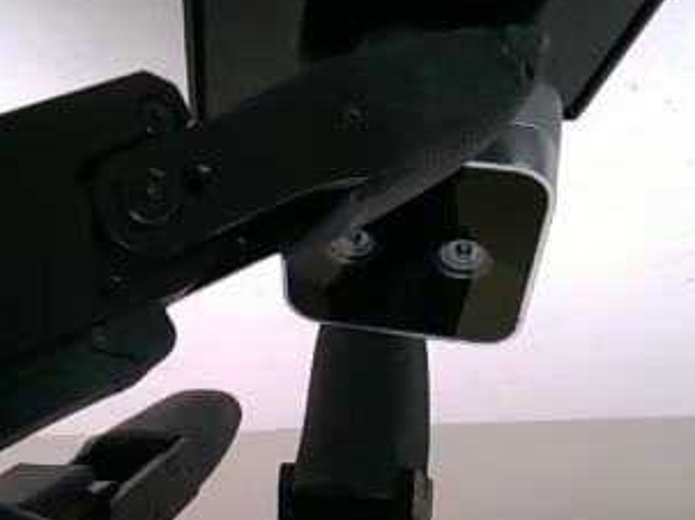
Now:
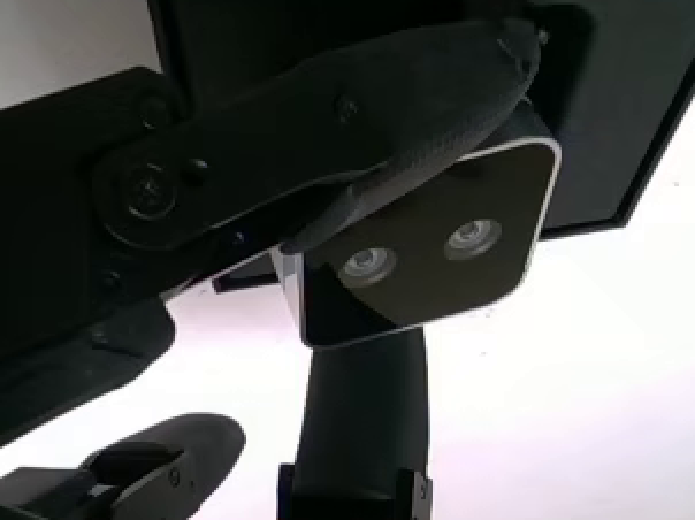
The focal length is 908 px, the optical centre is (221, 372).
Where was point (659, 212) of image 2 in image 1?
[612, 114]
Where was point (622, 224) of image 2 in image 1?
[574, 116]
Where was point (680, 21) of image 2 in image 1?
out of view
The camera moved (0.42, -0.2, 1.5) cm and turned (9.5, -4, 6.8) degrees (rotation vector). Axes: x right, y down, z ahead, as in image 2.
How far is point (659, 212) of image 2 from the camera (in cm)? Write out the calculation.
In image 1: (612, 114)
Lens distortion: small
Corrected for the turn = (612, 114) rotated by (-9.5, 4, -6.8) degrees = (649, 218)
Disparity in x = 649 - 659 = -10 px
Pixels from centre = 649 - 221 = 428 px
Depth = (focal length * move right - pixels from centre * move ahead) / disparity = (908 * 0.42 - 428 * 1.5) / (-10) = (381.36 - 642) / (-10) = -260.64 / (-10) = 26.1 cm
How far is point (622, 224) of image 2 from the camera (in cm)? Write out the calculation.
In image 1: (574, 116)
Lens distortion: small
Corrected for the turn = (574, 116) rotated by (-9.5, 4, -6.8) degrees = (611, 225)
Disparity in x = 611 - 622 = -11 px
Pixels from centre = 611 - 221 = 390 px
Depth = (focal length * move right - pixels from centre * move ahead) / disparity = (908 * 0.42 - 390 * 1.5) / (-11) = (381.36 - 585) / (-11) = -203.64 / (-11) = 18.5 cm
